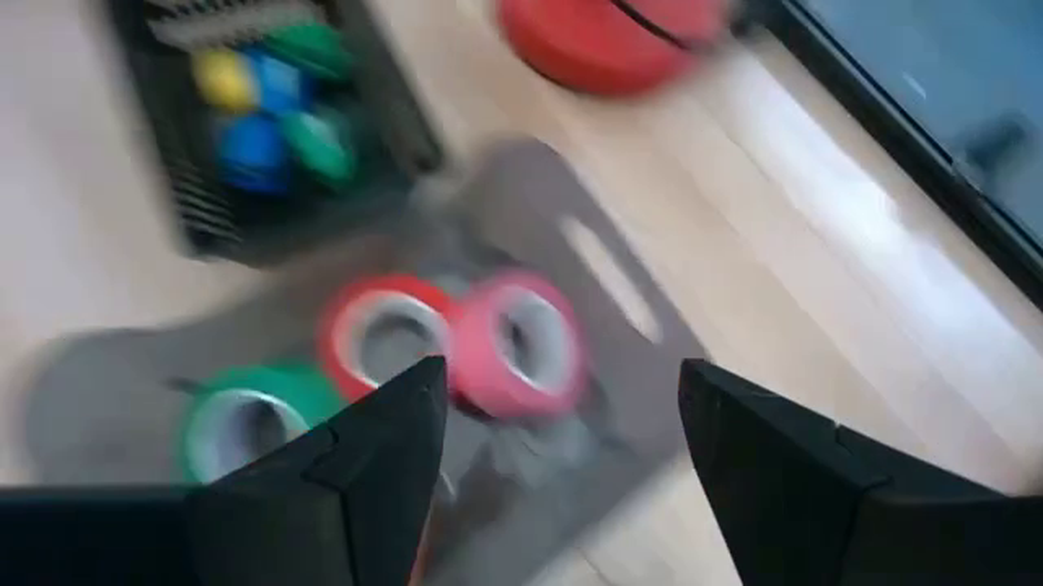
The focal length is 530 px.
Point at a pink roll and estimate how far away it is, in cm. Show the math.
Location: (519, 352)
Endpoints: (517, 271), (517, 415)
Size in the image = 415 - 271 = 144 px
Actual size ≈ 6.3 cm
Distance = focal length × actual size / size in the image = 530 × 6.3 / 144 = 23.2 cm
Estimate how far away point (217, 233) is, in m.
0.22
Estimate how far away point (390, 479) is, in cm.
7.1
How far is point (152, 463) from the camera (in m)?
0.22
